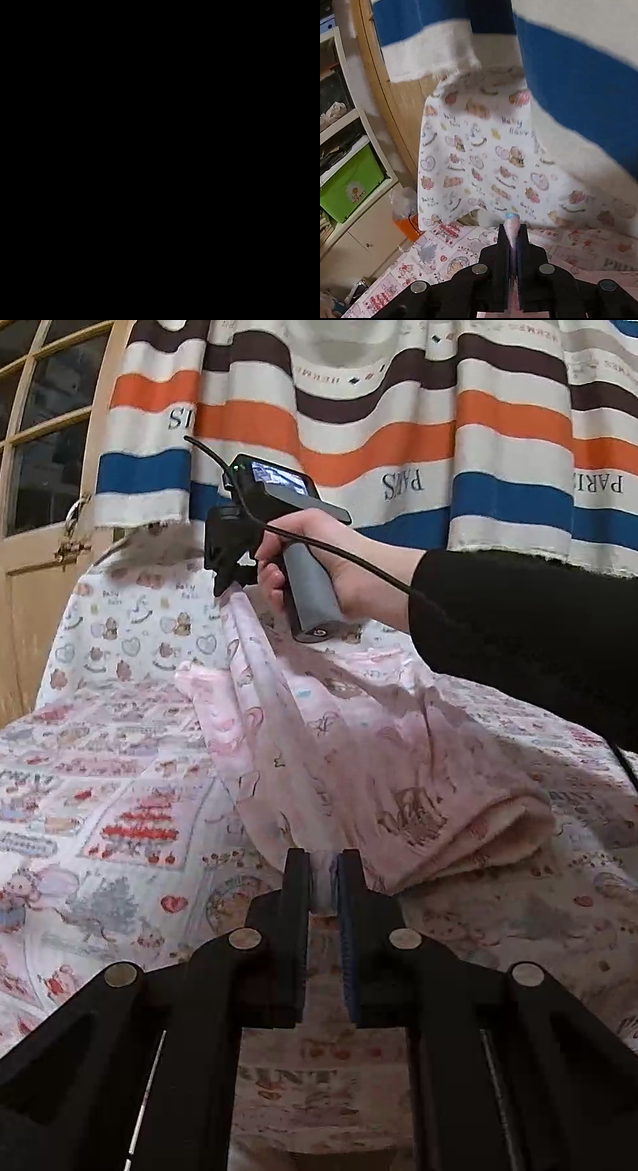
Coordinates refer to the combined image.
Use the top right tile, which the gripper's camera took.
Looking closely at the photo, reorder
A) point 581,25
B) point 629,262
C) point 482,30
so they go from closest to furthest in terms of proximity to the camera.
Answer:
point 581,25 → point 482,30 → point 629,262

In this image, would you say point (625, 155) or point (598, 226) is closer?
point (625, 155)

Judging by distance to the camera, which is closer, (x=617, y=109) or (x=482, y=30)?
(x=617, y=109)

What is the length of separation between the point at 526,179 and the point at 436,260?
165 millimetres

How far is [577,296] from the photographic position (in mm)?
51

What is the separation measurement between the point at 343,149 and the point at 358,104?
0.733 ft

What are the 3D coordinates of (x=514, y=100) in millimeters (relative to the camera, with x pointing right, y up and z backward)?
(37, 64, -208)

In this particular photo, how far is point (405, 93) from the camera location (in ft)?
2.502

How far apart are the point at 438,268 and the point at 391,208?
0.943 meters

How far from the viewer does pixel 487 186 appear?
1.153ft

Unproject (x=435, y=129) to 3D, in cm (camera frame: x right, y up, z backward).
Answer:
(-8.0, 5.3, -35.1)

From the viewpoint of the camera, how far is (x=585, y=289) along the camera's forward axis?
0.058m

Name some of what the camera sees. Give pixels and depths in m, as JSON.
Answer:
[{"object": "green storage bin", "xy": [347, 183], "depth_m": 0.822}]

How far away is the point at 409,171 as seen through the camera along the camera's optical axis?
1.161 m

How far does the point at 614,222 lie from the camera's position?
0.188m

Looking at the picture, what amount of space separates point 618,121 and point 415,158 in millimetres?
1085

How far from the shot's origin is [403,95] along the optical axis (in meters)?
0.786

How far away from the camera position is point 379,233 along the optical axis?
98.6 centimetres
